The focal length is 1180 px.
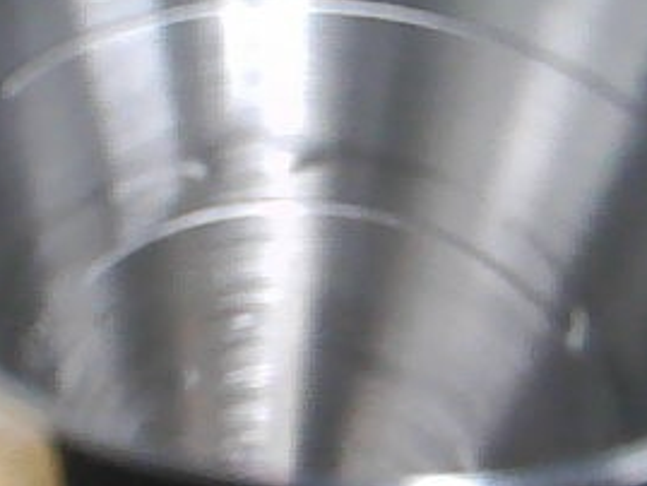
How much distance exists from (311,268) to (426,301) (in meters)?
0.012

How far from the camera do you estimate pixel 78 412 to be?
0.117 m

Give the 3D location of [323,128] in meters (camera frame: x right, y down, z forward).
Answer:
(0.000, -0.011, 0.114)

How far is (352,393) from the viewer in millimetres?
131

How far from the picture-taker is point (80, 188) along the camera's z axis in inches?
4.12

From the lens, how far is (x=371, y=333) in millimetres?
126

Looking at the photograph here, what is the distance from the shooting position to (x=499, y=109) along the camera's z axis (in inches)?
4.30

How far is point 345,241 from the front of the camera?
121 millimetres

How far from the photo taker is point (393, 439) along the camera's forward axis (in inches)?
5.21

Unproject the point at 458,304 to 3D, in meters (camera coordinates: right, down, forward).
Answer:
(0.014, 0.006, 0.121)

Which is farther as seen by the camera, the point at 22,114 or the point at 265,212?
the point at 265,212

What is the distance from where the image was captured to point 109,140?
105 millimetres

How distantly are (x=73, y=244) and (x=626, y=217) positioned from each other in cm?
4.9

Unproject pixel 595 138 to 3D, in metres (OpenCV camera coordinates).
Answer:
(0.024, -0.009, 0.105)

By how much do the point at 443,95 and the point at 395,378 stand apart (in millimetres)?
34

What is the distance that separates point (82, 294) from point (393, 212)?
0.103ft

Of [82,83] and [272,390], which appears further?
[272,390]

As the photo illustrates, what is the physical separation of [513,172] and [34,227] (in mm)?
44

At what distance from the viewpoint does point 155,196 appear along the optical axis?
0.367ft
